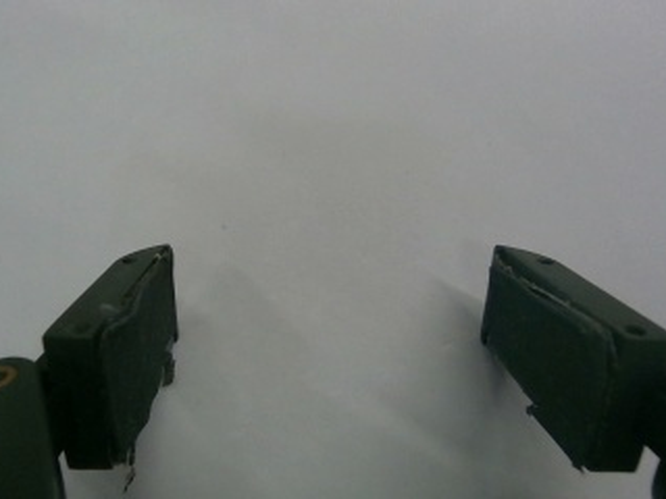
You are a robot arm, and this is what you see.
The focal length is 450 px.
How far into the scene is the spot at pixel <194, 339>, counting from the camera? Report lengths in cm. 11.9cm
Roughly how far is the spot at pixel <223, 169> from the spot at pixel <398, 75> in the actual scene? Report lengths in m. 0.068m
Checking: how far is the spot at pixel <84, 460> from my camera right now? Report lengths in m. 0.067m
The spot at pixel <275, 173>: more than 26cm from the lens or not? no
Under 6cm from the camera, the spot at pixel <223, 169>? no
